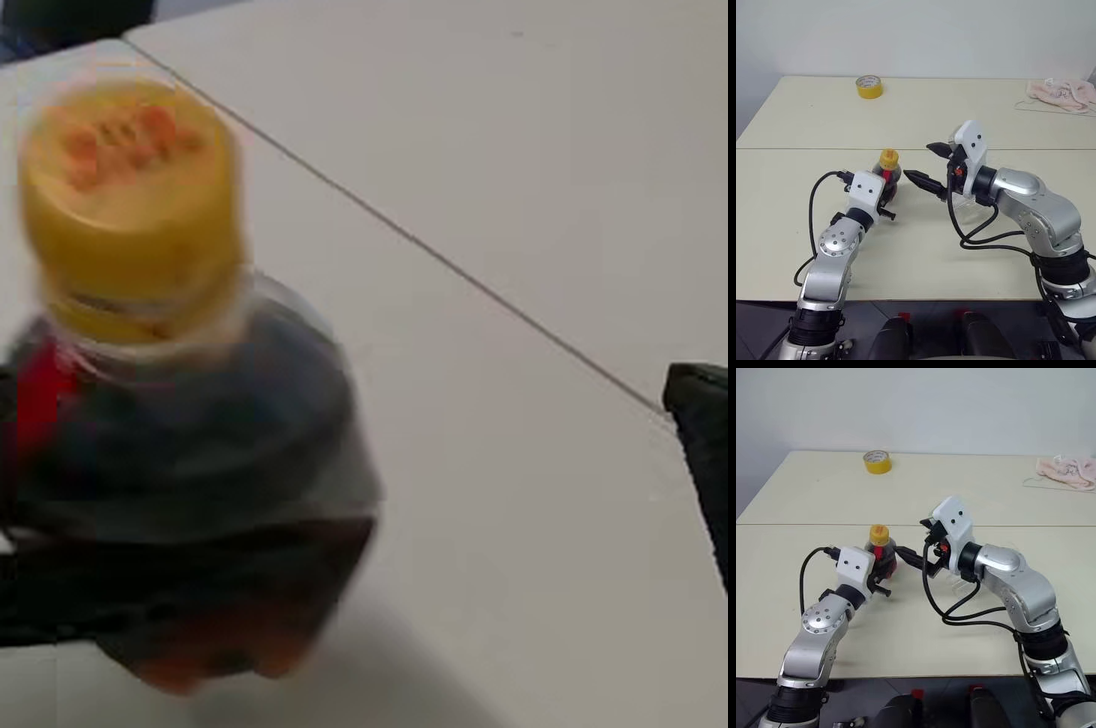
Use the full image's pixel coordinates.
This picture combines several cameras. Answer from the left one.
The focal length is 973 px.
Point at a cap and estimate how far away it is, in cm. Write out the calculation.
Position in the image: (129, 203)
Endpoints: (126, 77), (135, 344)
Size in the image = sqrt((135 - 126)^2 + (344 - 77)^2) = 267 px
Actual size ≈ 3.5 cm
Depth = focal length * actual size / size in the image = 973 * 3.5 / 267 = 12.8 cm
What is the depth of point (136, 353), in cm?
13.2
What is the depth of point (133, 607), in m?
0.163
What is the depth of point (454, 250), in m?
0.390
